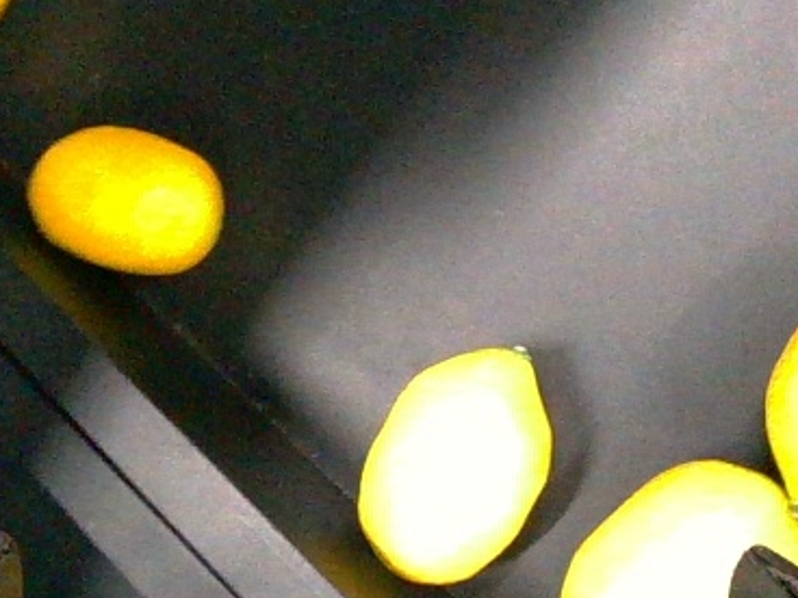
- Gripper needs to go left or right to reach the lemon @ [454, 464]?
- Right.
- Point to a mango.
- [126, 200]
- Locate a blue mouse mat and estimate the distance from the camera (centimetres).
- I don't see any blue mouse mat in this image.
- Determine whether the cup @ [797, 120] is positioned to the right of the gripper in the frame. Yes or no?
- This photo doesn't show any cup.
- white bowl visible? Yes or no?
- No.
